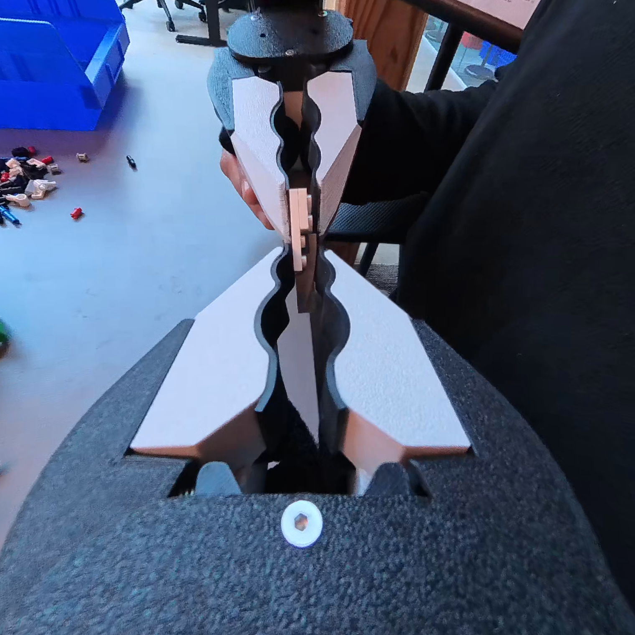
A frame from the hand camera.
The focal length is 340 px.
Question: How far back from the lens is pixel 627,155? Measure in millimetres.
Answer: ~134 mm.

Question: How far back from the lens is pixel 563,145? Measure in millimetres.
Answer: ~160 mm.

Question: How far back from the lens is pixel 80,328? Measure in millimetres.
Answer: ~228 mm.

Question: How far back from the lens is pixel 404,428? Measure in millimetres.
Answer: ~70 mm.

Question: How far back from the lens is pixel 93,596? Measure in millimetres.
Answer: ~45 mm.

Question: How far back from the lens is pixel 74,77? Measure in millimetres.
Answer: ~301 mm.

